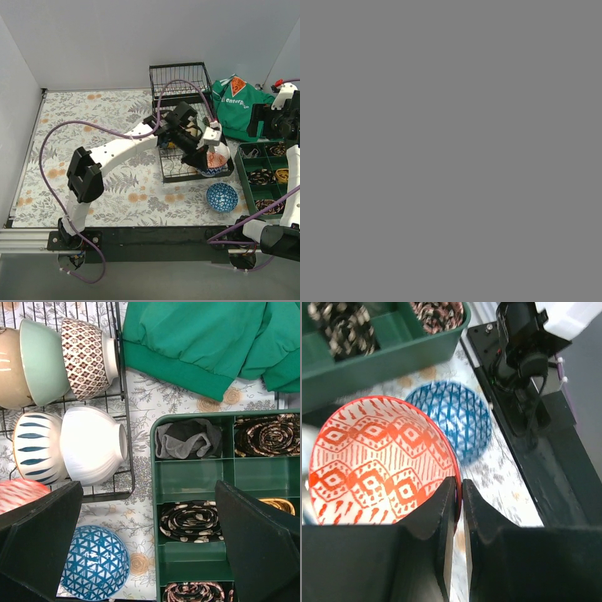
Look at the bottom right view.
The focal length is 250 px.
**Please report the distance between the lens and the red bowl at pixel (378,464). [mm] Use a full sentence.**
From where the picture was taken, the red bowl at pixel (378,464) is about 176 mm away.

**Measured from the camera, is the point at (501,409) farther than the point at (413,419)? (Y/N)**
Y

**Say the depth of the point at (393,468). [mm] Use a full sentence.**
The point at (393,468) has a depth from the camera of 175 mm.

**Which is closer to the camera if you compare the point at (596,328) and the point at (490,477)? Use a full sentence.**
The point at (596,328) and the point at (490,477) differ in depth, and the closer of them is the point at (490,477).

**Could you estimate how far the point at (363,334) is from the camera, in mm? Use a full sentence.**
Looking through the camera, the point at (363,334) is about 326 mm away.

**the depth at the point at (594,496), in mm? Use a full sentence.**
Measured from the camera, the point at (594,496) is 377 mm away.

